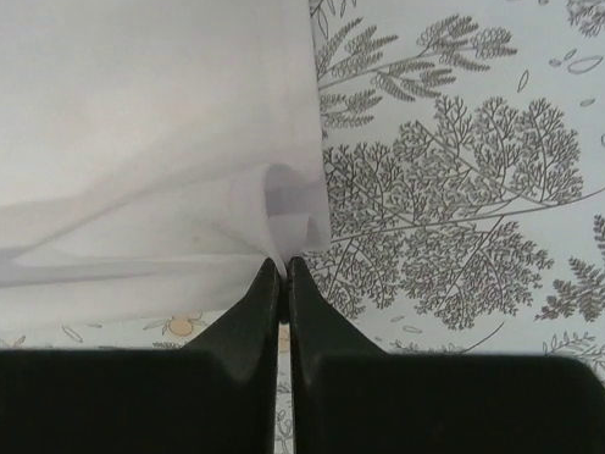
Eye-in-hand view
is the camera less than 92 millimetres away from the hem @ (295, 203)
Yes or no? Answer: no
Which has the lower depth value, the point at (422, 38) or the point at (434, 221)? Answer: the point at (422, 38)
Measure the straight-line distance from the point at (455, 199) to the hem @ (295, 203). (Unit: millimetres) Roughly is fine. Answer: 64 millimetres
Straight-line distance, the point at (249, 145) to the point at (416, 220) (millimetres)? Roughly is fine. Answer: 74 millimetres
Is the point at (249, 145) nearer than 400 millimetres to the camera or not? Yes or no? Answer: yes
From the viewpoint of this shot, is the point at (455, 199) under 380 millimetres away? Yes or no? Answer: yes
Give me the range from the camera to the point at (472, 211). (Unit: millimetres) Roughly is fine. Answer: 195 millimetres
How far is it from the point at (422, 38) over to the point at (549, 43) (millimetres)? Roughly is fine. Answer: 44 millimetres
